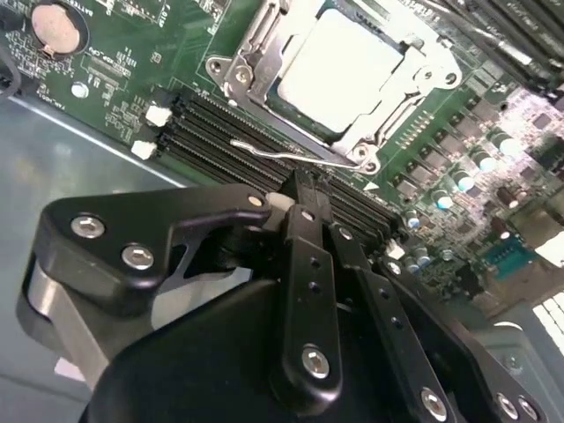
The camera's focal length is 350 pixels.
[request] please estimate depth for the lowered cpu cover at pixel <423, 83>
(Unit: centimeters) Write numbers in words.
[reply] Sixteen centimetres.
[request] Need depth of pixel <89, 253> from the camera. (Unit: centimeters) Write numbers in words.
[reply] Six centimetres.
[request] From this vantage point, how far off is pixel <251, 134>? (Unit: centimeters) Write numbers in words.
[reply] Eighteen centimetres.
